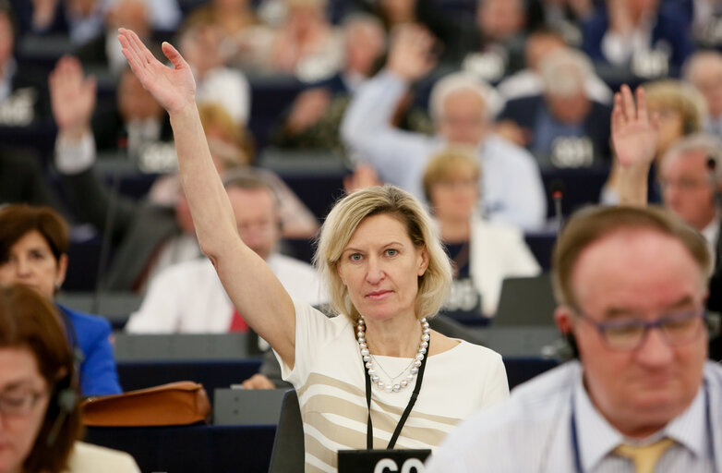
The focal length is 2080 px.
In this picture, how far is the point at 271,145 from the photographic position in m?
14.1

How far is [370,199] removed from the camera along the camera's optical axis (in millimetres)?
5185

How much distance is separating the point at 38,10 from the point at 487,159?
7.27 meters

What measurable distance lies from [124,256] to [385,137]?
2721 mm

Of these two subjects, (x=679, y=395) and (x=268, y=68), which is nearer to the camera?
(x=679, y=395)

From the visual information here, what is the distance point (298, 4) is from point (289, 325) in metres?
12.2

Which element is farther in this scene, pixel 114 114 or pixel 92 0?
pixel 92 0

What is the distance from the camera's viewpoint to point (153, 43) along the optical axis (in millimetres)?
15904

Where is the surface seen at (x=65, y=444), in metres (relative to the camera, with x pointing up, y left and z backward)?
(-0.33, 0.47, -3.33)

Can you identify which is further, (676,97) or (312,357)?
(676,97)

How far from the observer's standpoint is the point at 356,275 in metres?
5.10

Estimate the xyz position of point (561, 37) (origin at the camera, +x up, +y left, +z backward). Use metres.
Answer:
(1.55, -1.57, -16.24)

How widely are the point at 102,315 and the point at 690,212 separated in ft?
8.34

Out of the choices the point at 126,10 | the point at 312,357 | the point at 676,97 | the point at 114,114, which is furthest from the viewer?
the point at 126,10

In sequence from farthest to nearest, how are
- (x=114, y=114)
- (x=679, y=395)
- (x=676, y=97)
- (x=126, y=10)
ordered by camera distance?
(x=126, y=10)
(x=114, y=114)
(x=676, y=97)
(x=679, y=395)

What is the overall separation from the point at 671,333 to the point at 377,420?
6.93ft

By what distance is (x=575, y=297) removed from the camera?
3018mm

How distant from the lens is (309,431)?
491cm

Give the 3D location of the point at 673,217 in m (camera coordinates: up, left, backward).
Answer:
(0.03, -0.46, -3.04)

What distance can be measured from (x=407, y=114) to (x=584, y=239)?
10.8m

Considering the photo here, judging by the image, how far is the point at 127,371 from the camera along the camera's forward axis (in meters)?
6.88

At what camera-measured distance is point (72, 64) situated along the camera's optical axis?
1231 cm

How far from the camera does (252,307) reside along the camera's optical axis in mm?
4791
